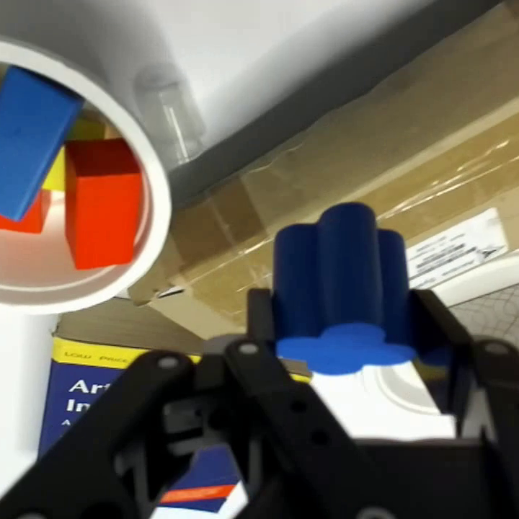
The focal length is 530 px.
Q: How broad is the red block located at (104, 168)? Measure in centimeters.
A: 3.6 cm
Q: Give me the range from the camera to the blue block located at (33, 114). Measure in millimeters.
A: 224 mm
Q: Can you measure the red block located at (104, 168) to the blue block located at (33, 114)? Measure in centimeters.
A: 3.7 cm
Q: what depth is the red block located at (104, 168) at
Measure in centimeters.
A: 24.1 cm
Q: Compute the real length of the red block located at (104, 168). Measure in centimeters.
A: 6.6 cm
